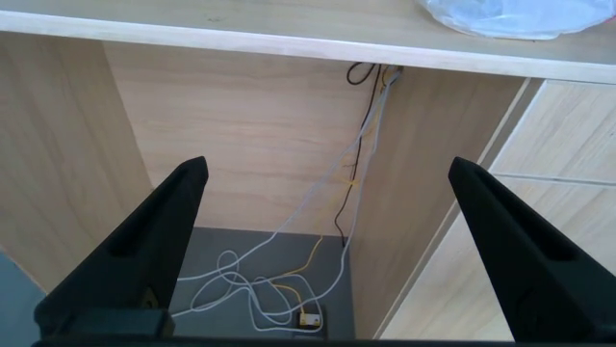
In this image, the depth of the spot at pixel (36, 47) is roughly 58.1 cm.
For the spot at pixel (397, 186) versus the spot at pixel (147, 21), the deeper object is the spot at pixel (397, 186).
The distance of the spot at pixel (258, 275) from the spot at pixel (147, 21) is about 99.9 cm.
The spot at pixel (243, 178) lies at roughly 108.6 cm from the camera.
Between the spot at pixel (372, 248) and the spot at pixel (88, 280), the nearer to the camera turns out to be the spot at pixel (88, 280).
